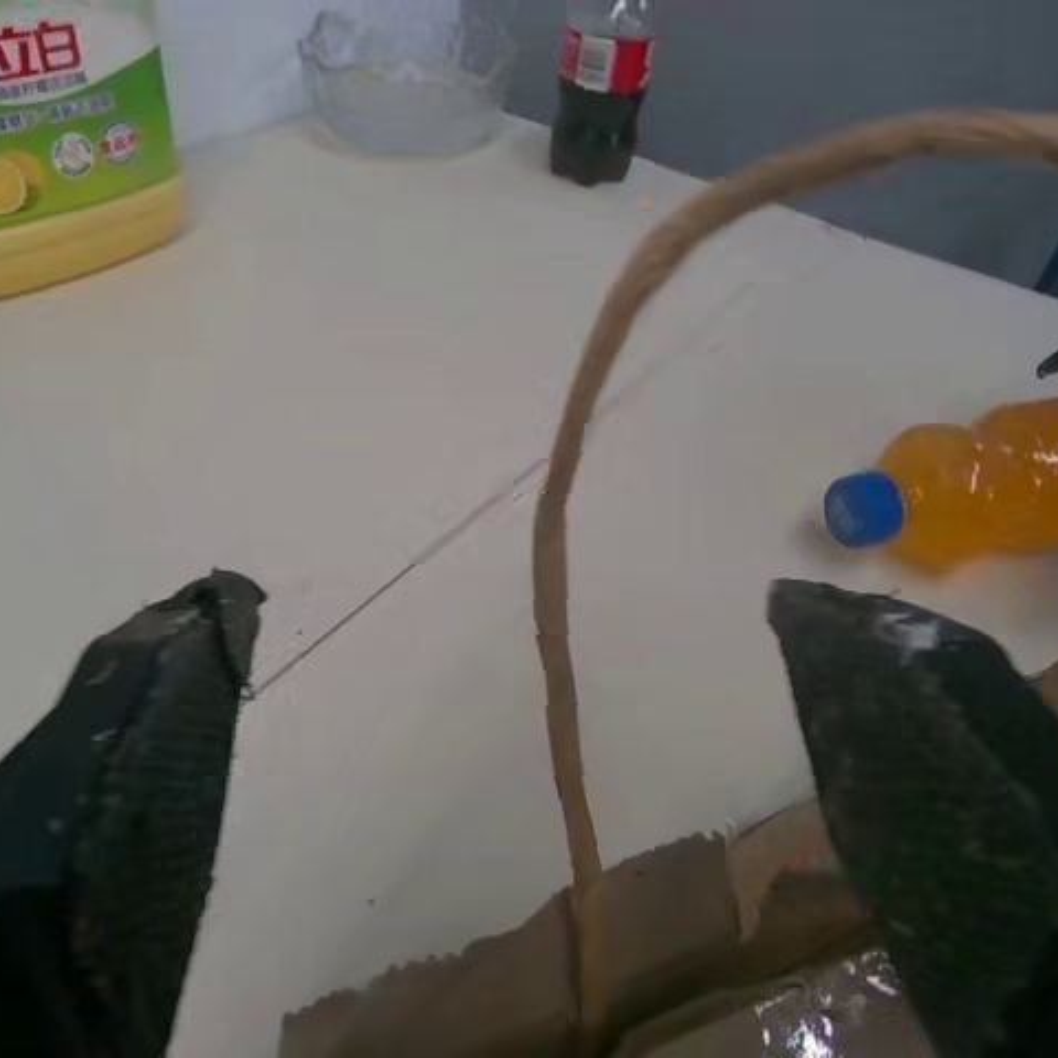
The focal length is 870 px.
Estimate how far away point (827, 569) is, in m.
0.344
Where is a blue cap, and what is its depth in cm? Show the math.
Pixel: (862, 505)
Edges: (855, 474), (872, 544)
Apparent size = sqrt((872 - 855)^2 + (544 - 474)^2) = 72 px
Physical size ≈ 2.7 cm
Distance from the camera = focal length * physical size / apparent size = 870 * 2.7 / 72 = 32.6 cm
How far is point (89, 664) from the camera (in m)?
0.080
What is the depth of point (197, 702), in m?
0.082
